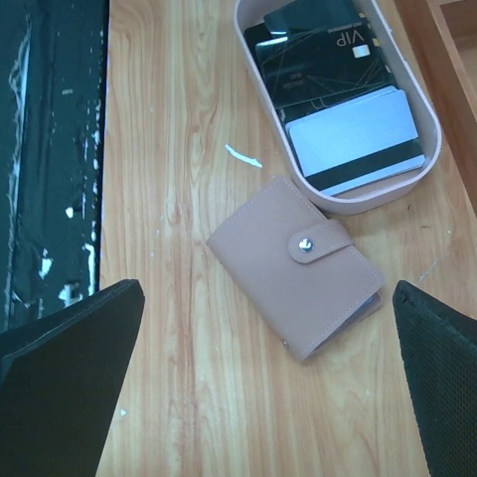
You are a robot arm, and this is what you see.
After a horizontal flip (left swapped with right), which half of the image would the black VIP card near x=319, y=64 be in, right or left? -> left
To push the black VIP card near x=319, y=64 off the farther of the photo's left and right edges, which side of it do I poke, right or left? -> right
